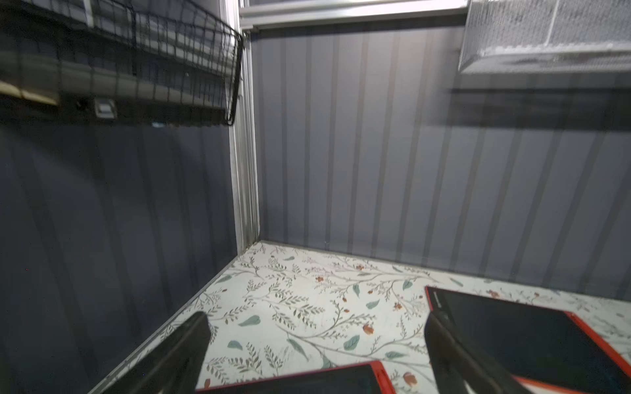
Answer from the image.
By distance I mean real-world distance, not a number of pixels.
Straight-line distance, the point at <482, 270> to the point at <195, 110>: 58.6 centimetres.
Measured from the camera, the closer of the point at <394, 227> and the point at <195, 110> is the point at <195, 110>.
For the point at <552, 111> versus the point at <482, 270>, closer to the camera is the point at <552, 111>.
